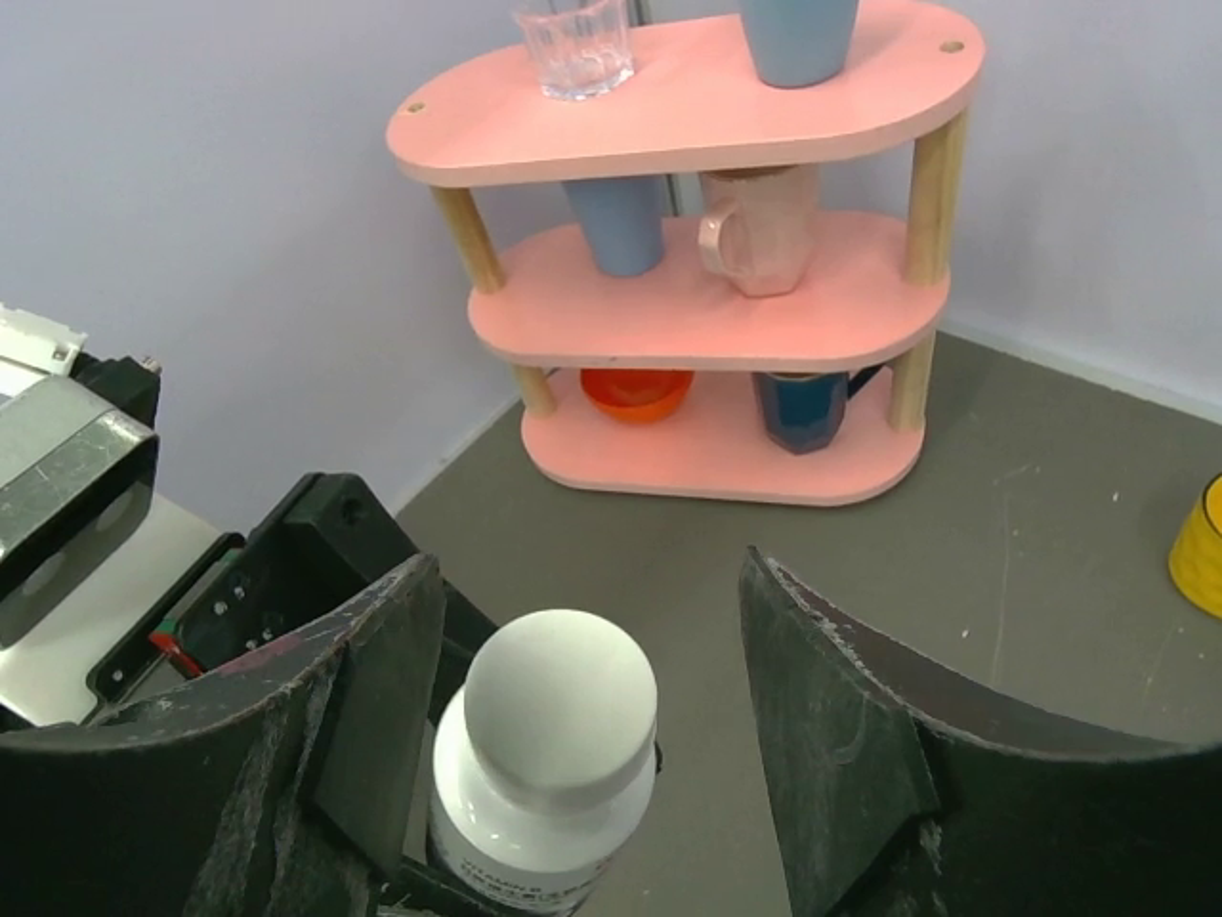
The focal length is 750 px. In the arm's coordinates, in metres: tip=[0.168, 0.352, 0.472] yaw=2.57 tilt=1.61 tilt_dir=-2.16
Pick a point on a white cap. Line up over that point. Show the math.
White cap: pixel (562, 688)
Spot straight below the gripper: (606, 603)
Gap right in the picture ≈ -0.008 m
Gap up in the picture ≈ -0.018 m
Picture right, in the arm's axes = (cos(yaw), sin(yaw)) = (cos(2.57), sin(2.57)) = (-0.841, 0.541)
Picture up, in the arm's axes = (-sin(yaw), cos(yaw)) = (-0.541, -0.841)
Move = gap right · picture right + gap up · picture up = -0.008 · (-0.841, 0.541) + (-0.018) · (-0.541, -0.841) = (0.016, 0.011) m
Target = tip + move = (0.168, 0.352) + (0.016, 0.011) = (0.184, 0.363) m
Distance to move = √(0.016² + 0.011²) = 0.019 m
Lined up already (within 0.02 m)? 0.019 < 0.02, so yes
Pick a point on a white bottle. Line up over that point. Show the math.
White bottle: pixel (545, 765)
Spot straight below the gripper: (606, 603)
Gap right in the picture ≈ -0.012 m
Gap up in the picture ≈ -0.033 m
Picture right, in the arm's axes = (cos(yaw), sin(yaw)) = (cos(2.57), sin(2.57)) = (-0.841, 0.541)
Picture up, in the arm's axes = (-sin(yaw), cos(yaw)) = (-0.541, -0.841)
Move = gap right · picture right + gap up · picture up = -0.012 · (-0.841, 0.541) + (-0.033) · (-0.541, -0.841) = (0.028, 0.021) m
Target = tip + move = (0.168, 0.352) + (0.028, 0.021) = (0.196, 0.373) m
Distance to move = √(0.028² + 0.021²) = 0.035 m
Lined up already (within 0.02 m)? 0.035 ≥ 0.02, so no
